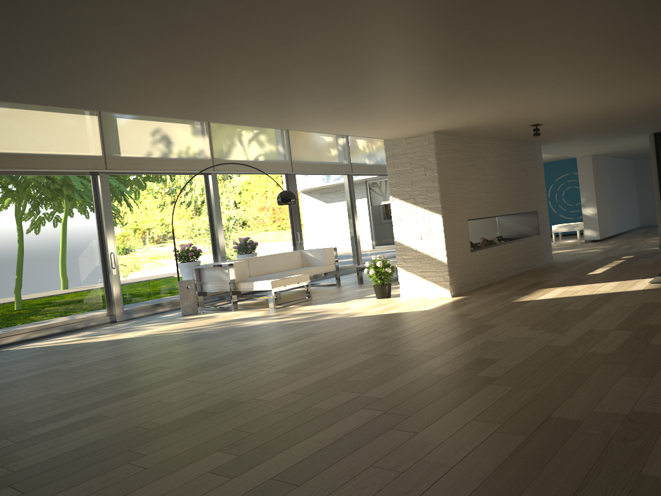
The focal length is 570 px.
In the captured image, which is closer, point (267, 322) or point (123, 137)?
point (267, 322)

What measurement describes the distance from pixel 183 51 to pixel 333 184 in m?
8.81

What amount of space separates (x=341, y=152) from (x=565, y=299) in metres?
7.03

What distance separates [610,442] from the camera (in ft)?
7.37

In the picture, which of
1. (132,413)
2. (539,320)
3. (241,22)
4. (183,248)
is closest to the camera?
(241,22)

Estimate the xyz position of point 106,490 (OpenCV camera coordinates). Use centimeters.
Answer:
(-91, 101, 232)

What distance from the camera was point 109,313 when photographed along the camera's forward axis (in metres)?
7.92

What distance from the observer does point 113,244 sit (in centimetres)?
791

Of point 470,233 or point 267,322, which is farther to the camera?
point 470,233

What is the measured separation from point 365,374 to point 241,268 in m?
4.56

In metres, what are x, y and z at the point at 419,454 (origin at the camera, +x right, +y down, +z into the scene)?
(0.36, 0.87, 2.33)

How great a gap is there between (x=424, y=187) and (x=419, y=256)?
82 cm

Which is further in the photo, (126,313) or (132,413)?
(126,313)

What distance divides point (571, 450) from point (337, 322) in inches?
147

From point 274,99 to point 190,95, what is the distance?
0.66 meters

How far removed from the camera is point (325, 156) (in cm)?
1151

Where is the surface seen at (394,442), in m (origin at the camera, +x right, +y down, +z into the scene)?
(0.28, 0.88, 2.49)

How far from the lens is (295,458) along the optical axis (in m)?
2.44

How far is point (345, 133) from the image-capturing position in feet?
20.0

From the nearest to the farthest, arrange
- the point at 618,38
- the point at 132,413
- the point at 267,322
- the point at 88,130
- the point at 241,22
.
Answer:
the point at 241,22 < the point at 132,413 < the point at 618,38 < the point at 267,322 < the point at 88,130

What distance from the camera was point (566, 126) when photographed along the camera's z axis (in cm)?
752

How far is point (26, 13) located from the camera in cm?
230

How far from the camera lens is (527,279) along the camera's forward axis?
7.62 metres
